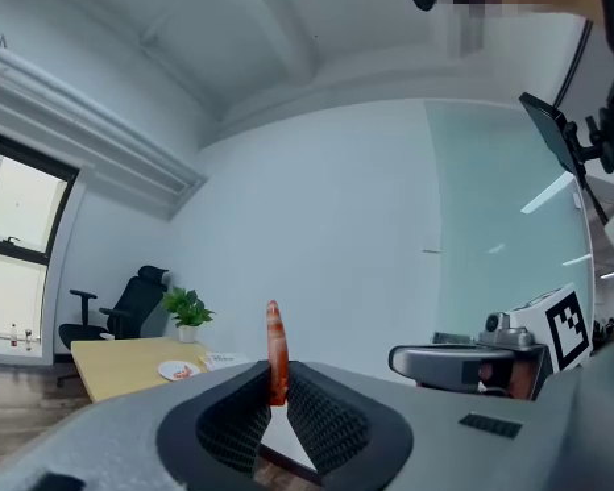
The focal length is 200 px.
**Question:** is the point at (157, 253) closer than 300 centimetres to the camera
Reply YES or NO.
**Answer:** YES.

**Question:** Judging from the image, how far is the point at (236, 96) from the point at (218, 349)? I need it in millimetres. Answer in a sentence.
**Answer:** The distance separating the point at (236, 96) and the point at (218, 349) is roughly 2879 millimetres.

